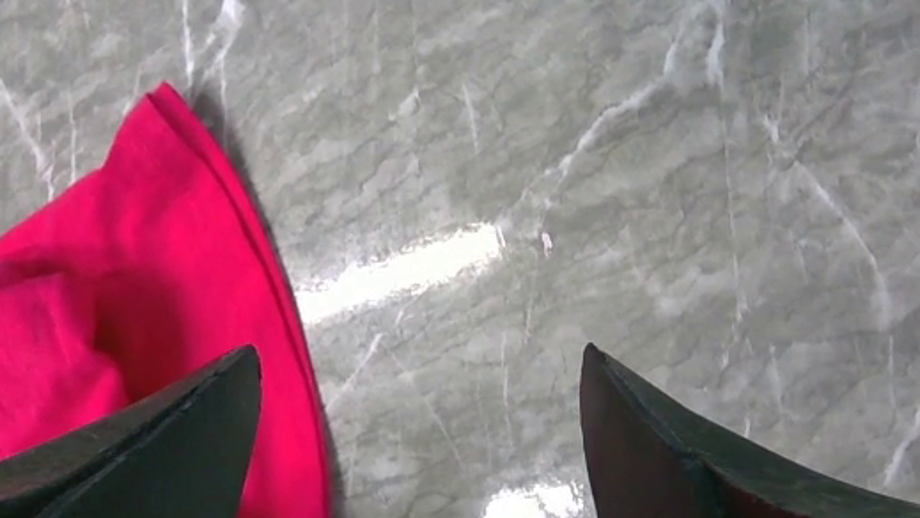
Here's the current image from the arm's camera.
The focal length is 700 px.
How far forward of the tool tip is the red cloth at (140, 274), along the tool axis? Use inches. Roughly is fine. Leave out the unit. 5
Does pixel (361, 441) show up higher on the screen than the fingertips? no
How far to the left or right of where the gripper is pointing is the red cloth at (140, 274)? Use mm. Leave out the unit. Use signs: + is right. -141
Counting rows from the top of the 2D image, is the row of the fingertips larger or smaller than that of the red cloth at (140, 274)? larger
